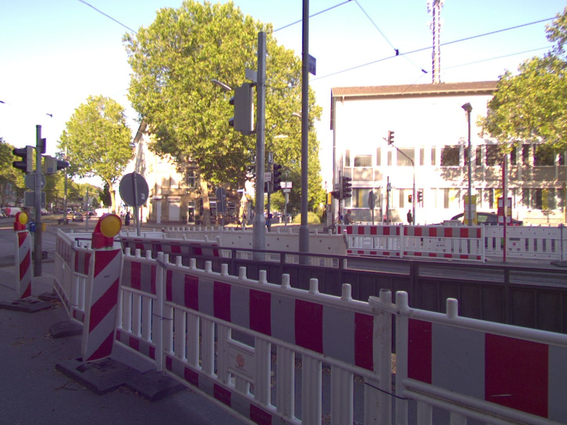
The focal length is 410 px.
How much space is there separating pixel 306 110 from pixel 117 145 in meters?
57.1

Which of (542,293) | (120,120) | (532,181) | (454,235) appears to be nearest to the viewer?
(542,293)

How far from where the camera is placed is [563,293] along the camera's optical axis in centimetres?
821

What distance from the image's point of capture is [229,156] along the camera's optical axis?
39370mm

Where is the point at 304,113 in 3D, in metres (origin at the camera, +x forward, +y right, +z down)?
(4.64, 0.22, -1.09)

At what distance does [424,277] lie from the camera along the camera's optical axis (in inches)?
404

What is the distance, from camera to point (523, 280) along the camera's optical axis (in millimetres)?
10042

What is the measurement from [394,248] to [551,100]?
2051 cm

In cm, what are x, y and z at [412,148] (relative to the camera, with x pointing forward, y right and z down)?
(3819, 1155, -568)

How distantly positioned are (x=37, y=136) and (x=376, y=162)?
33.2 meters

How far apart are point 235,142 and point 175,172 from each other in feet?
64.8

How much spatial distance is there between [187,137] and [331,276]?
2671 cm

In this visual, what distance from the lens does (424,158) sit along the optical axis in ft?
125

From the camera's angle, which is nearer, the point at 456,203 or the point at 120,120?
the point at 456,203

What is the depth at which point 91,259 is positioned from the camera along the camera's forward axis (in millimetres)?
4457

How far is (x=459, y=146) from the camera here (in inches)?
1489

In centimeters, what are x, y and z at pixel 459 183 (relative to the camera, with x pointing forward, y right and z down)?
(3776, 1538, -255)

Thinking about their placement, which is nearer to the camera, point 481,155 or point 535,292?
point 535,292

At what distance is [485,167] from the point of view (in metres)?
37.6

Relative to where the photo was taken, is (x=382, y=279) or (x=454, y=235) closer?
(x=382, y=279)

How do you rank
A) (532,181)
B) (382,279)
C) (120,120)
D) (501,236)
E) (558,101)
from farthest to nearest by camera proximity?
1. (120,120)
2. (532,181)
3. (558,101)
4. (501,236)
5. (382,279)

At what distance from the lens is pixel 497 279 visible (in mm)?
10213

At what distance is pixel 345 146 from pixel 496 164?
14131 mm
